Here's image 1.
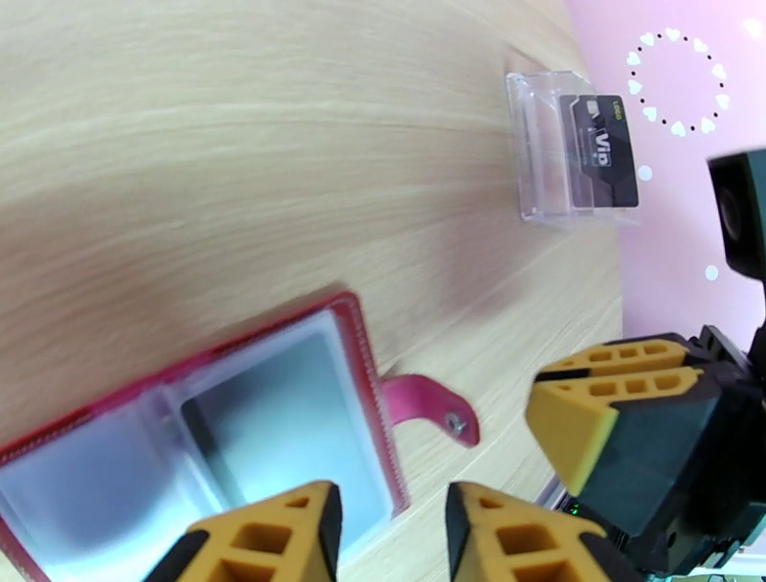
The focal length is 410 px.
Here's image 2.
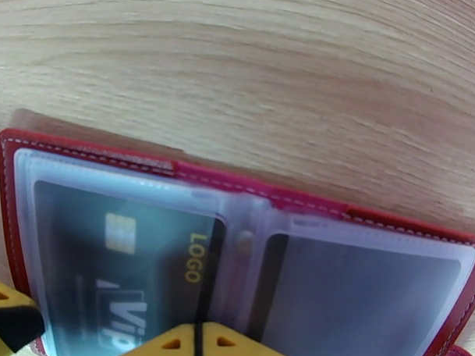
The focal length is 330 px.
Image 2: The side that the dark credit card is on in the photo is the left.
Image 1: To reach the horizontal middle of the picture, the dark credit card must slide left.
